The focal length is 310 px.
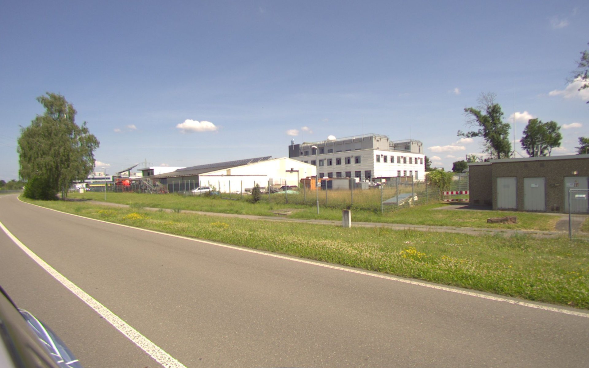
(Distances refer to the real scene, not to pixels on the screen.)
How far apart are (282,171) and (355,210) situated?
43651 mm

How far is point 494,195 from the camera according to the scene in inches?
913

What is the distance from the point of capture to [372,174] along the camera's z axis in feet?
244

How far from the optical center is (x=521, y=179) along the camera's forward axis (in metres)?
19.4

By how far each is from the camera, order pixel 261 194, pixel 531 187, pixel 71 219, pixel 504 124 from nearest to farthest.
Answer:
1. pixel 71 219
2. pixel 531 187
3. pixel 261 194
4. pixel 504 124

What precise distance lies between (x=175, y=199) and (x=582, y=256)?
1707 inches

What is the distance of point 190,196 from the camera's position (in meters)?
44.2

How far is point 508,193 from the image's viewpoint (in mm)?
19932

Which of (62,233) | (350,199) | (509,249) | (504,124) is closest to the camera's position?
(509,249)

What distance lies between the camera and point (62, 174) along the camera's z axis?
139 feet

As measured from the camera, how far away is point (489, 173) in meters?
23.4

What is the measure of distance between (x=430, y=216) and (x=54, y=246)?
1937cm

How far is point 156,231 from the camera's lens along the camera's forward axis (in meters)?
10.8

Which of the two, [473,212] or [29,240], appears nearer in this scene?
[29,240]

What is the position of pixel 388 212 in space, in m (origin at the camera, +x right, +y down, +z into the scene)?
(7.00, 2.00, 21.73)

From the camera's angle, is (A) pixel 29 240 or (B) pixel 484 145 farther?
(B) pixel 484 145

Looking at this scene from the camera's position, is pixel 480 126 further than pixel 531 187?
Yes

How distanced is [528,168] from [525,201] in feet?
6.61

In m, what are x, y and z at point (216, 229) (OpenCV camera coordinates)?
(-2.36, 1.47, 9.87)

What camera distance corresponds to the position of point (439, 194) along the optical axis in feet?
91.1

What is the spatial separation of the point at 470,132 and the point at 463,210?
52834mm

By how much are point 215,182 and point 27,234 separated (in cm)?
4433

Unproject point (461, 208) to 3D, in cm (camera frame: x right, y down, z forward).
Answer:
(1236, 182, 2210)
